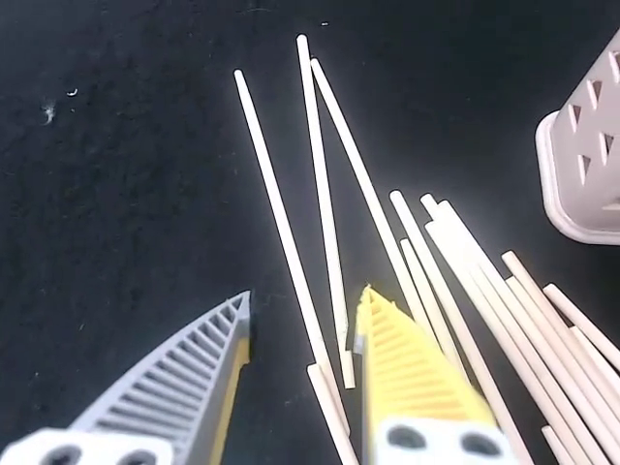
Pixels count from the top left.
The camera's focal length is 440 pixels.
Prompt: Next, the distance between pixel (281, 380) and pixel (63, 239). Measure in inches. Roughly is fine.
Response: about 5 inches

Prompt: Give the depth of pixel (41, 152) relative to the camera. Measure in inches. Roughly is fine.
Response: about 10 inches

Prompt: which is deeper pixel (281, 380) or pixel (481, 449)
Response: pixel (281, 380)

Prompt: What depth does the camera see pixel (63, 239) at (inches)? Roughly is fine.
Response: about 9 inches

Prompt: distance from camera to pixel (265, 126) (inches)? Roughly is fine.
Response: about 10 inches

